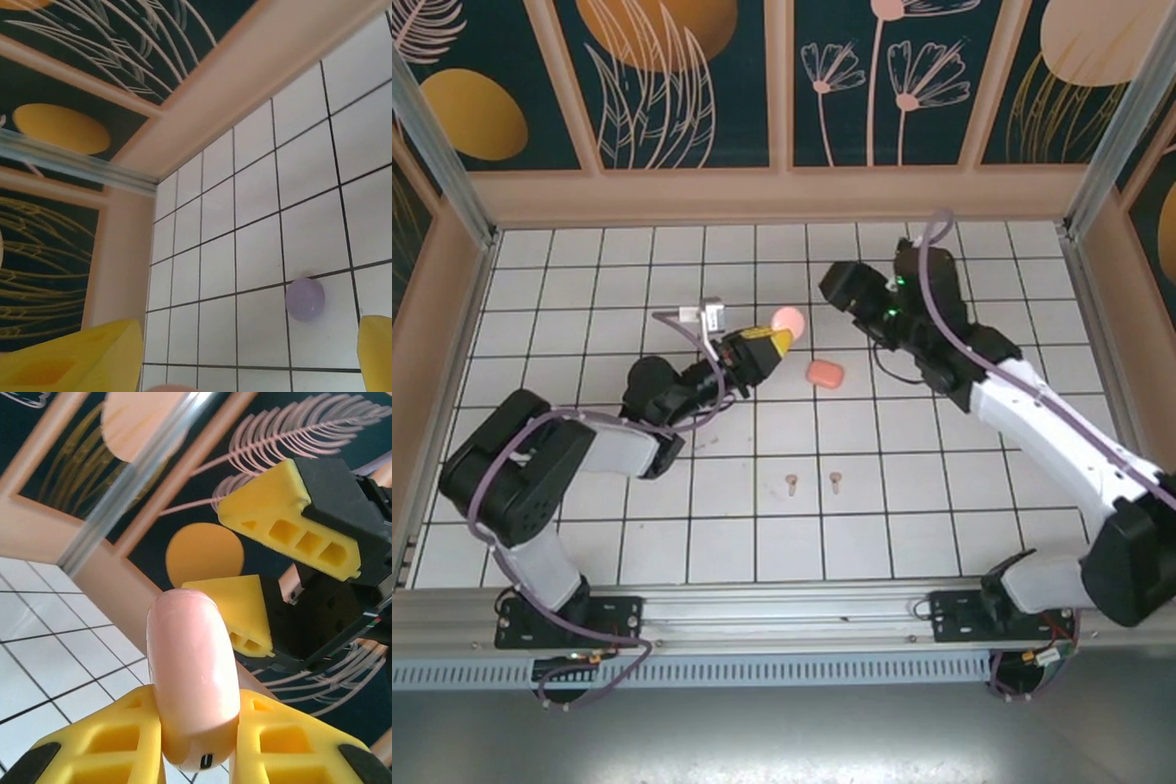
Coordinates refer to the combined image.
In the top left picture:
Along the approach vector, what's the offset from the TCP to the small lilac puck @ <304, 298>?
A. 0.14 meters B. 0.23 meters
B
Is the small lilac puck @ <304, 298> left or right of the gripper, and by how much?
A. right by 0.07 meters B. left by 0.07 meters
A
